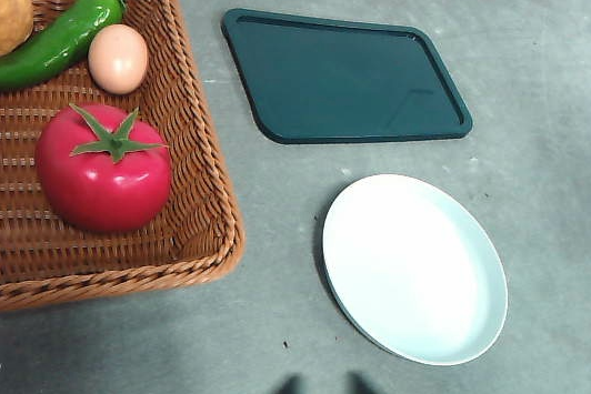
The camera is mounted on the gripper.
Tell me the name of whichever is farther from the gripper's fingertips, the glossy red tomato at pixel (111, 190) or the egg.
the egg
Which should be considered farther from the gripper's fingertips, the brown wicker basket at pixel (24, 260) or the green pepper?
the green pepper
